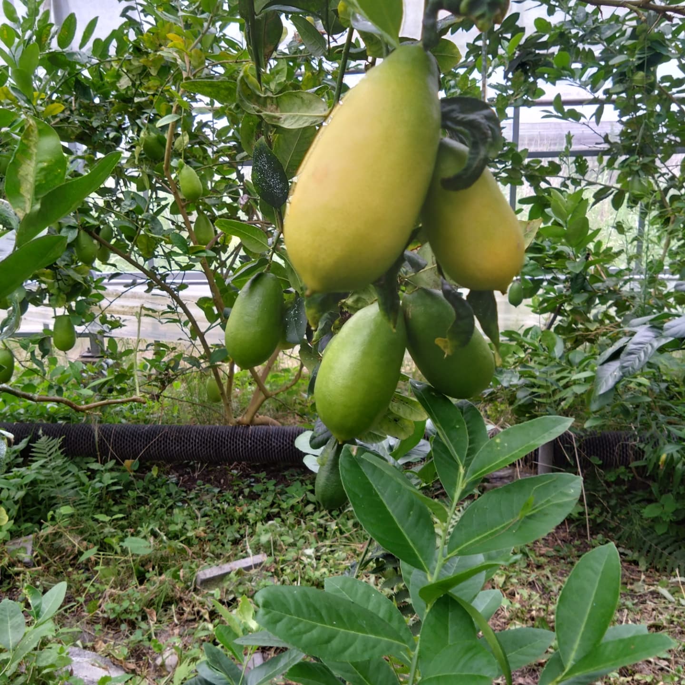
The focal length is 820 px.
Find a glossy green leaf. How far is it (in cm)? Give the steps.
Location: (325, 624)
Edges: (255, 601), (406, 649)
Size in the image = √((406 − 255)² + (649 − 601)²) = 158 px
Physical size ≈ 8.8 cm
Distance from the camera = focal length × physical size / size in the image = 820 × 8.8 / 158 = 45.7 cm
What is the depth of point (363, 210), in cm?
35.9
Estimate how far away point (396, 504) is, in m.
0.471
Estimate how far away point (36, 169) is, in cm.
43.3
